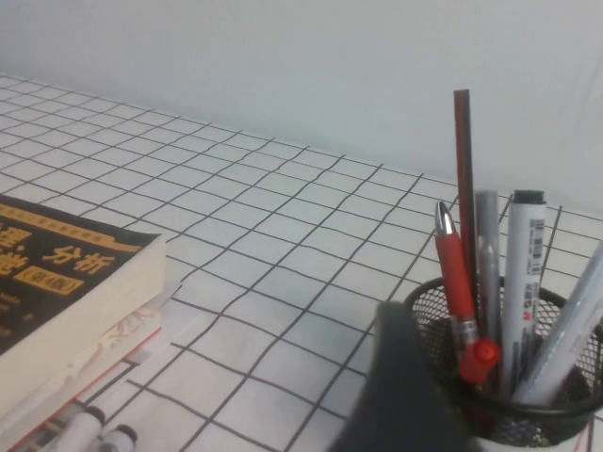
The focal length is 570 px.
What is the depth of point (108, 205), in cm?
56.8
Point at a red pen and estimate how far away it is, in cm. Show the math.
Position in the image: (457, 286)
Opposite edges: (444, 282), (469, 277)
Apparent size = sqrt((469 - 444)**2 + (282 - 277)**2) = 25 px
Actual size ~ 1.2 cm
Depth = focal length * actual size / apparent size = 570 * 1.2 / 25 = 27.4 cm
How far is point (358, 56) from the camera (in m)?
0.63
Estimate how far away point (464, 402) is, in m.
0.22
